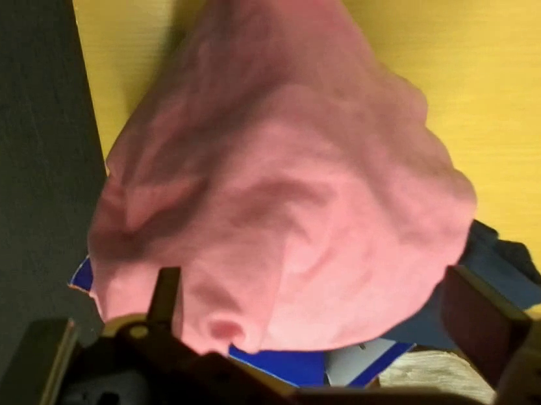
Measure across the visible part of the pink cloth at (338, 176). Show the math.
Actual span ≈ 19.4 cm
Endpoints: (110, 176), (463, 176)
Span in pixels = 463 - 110 = 353 px
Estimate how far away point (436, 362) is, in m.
0.659
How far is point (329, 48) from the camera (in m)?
0.254
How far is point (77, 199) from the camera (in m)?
1.478
